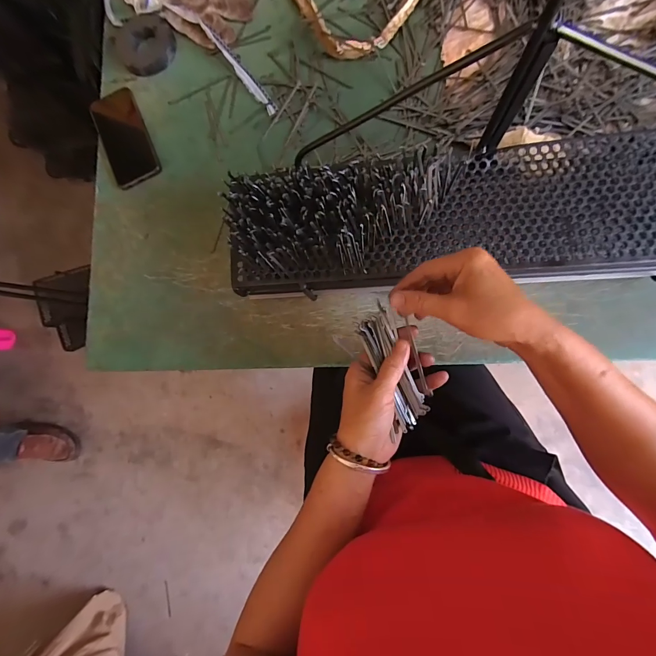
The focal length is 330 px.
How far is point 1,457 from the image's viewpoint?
998mm

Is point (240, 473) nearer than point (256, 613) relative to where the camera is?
No

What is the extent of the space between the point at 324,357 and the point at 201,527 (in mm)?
945

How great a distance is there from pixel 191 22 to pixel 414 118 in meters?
0.404

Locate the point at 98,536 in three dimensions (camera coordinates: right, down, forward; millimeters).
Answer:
(-781, 710, 1135)

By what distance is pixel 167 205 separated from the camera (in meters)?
0.534

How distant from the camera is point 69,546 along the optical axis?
3.818 feet

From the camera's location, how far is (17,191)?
131.9cm

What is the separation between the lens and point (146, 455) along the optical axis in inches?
44.82

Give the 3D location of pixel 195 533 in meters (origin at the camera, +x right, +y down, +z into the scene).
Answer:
(-0.427, 0.658, 1.070)

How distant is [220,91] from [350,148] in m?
0.244

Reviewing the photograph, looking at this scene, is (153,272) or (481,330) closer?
(481,330)

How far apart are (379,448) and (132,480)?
115.5 centimetres

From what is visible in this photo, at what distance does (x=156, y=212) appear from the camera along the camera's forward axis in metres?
0.536

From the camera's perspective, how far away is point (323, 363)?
1.513ft

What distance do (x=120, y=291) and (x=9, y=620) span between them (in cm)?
143.3

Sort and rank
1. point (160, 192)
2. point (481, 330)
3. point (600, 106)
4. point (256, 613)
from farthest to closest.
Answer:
1. point (160, 192)
2. point (600, 106)
3. point (256, 613)
4. point (481, 330)

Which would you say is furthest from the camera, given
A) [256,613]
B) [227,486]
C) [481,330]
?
[227,486]

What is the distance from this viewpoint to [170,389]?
114.1 centimetres

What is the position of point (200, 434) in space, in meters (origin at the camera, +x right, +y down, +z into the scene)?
(-0.423, 0.355, 1.110)

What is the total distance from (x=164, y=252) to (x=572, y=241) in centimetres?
58.9

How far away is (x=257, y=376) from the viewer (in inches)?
43.29
